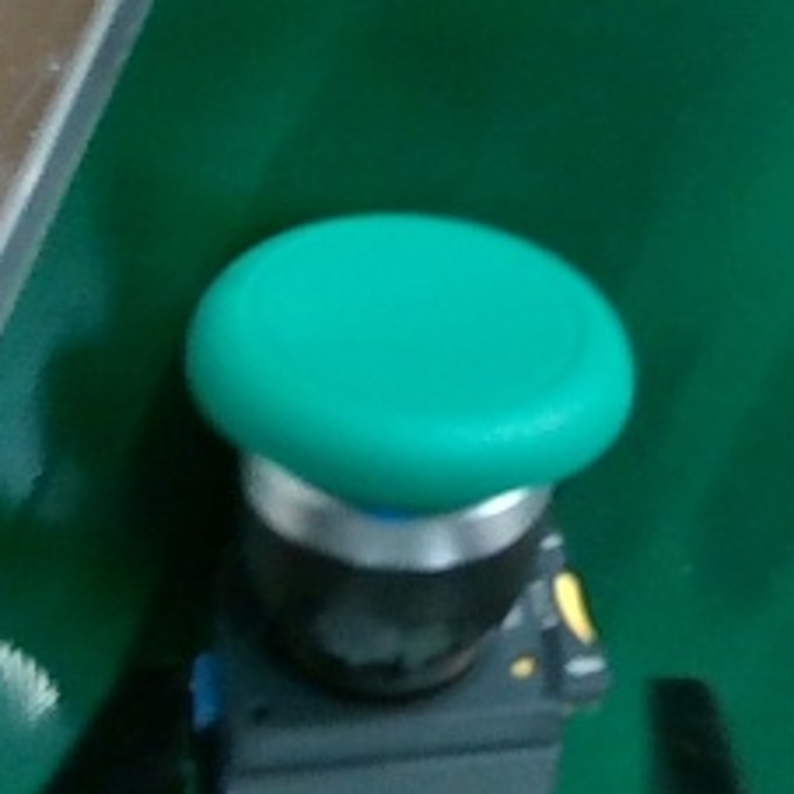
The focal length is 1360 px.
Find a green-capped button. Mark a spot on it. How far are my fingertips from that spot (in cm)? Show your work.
Where the fingertips would meet: pixel (427, 750), depth ≈ 16.4 cm
Green-capped button: pixel (424, 365), depth ≈ 11.1 cm
Ahead = object depth − fingertip depth = 11.1 − 16.4 = -5.3 cm
Right of the fingertips ≈ 0.3 cm
Down from the fingertips ≈ -5.1 cm
Total distance = √(ahead² + right² + down²) = √((-5.3)² + 0.3² + (-5.1)²) = 7.4 cm
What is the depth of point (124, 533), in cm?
13.8
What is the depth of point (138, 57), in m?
0.119
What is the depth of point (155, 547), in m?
0.139
